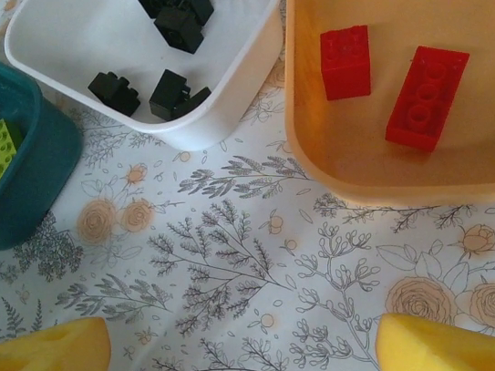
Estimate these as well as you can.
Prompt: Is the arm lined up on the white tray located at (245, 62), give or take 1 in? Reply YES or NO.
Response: NO

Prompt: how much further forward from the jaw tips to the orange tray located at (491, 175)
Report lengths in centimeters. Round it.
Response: 14

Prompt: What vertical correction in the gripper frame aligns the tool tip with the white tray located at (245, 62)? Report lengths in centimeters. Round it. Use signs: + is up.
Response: 5

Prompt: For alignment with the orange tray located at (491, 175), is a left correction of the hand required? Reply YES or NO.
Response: NO

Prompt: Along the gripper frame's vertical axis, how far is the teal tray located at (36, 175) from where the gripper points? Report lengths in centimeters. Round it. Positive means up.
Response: -4

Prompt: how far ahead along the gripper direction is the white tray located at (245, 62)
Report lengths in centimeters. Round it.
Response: 19

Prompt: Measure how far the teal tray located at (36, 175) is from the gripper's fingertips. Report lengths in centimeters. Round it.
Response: 27

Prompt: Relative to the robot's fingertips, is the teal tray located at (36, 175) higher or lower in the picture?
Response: higher

